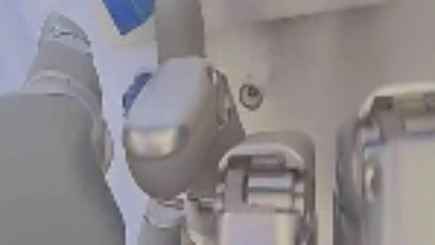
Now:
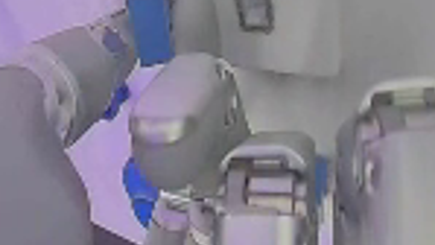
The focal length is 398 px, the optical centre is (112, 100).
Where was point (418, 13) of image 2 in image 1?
out of view
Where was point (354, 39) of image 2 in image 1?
out of view
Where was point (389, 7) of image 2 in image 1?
out of view
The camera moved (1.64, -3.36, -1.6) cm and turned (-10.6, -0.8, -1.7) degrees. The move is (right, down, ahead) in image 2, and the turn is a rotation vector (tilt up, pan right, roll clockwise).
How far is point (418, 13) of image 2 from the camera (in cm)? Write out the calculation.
Match in image 1: out of view, so can't triangulate
Depth: about 9.0 cm
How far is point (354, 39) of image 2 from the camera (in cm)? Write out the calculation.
Match in image 1: out of view, so can't triangulate
Depth: about 10.7 cm
